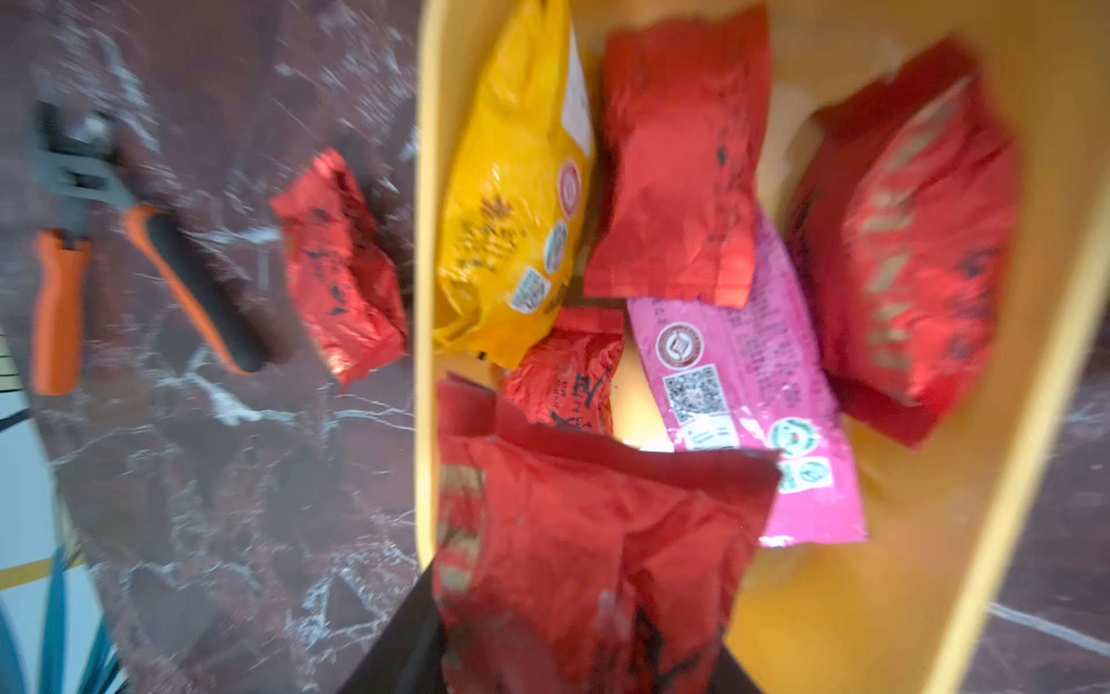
Plotting raw top-origin pixel (x, y) centers on a standard y-up chart, which point sits nearer the chart's bottom, the red sachet located at (x=341, y=276) or the pink sachet located at (x=737, y=381)?
Answer:
the red sachet
Does the red sachet located at (x=341, y=276) sit sideways between the pink sachet located at (x=737, y=381) and the image's left edge?
Answer:
yes
Going sideways from the left border of the picture to the red sachet located at (x=341, y=276), would the path cross the pink sachet located at (x=737, y=381)'s horizontal position?
Answer:
no
